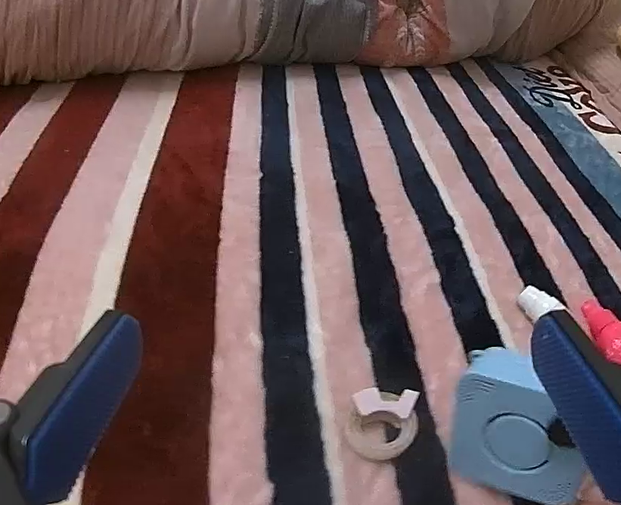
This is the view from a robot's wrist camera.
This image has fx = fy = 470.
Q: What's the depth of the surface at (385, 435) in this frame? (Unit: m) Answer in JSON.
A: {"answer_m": 0.265}
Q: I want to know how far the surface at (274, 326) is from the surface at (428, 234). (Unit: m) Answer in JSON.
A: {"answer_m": 0.159}
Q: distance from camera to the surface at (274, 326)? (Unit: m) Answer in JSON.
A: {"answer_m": 0.317}
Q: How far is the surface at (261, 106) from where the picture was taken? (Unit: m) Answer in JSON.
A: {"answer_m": 0.528}
